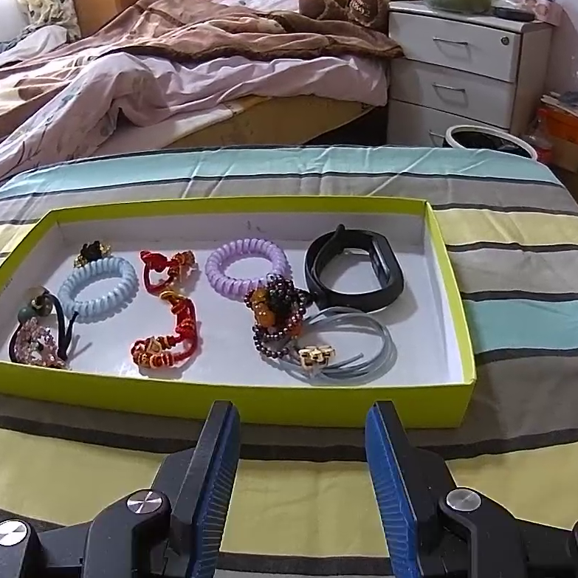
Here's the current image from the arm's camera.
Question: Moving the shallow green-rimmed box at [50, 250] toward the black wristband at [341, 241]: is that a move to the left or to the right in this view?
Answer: Right

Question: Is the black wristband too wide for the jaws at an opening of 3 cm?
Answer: Yes

